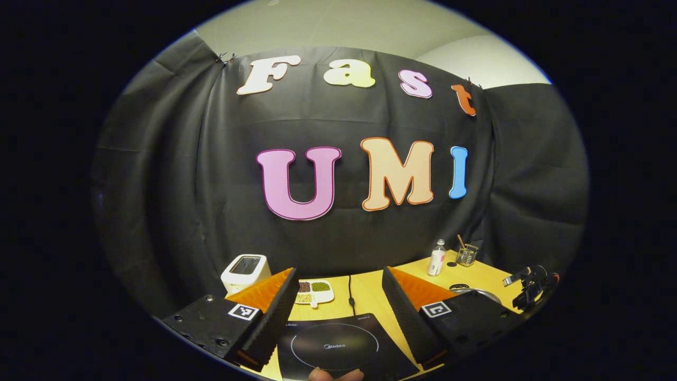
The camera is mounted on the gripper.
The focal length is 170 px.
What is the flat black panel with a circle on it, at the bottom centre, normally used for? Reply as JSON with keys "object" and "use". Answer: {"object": "induction cooktop", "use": "heating pots and pans for cooking"}
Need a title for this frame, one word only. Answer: Workstation
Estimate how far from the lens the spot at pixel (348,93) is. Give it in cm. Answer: Roughly 56.4 centimetres.
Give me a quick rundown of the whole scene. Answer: A fisheye view of a light wooden table with a flat black cooktop, a white box-like item, a small bottle and a few other small things on it. Behind it hangs a black cloth with colourful letters spelling "Fast UMI". Two gripper jaws with orange inner parts and square black-and-white markers reach in from the bottom.
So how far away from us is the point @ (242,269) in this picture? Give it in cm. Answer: Its depth is about 41.3 centimetres.
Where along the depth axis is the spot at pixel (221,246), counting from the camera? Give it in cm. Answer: Somewhere near 53.2 centimetres.
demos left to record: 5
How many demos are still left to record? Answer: 5 demos
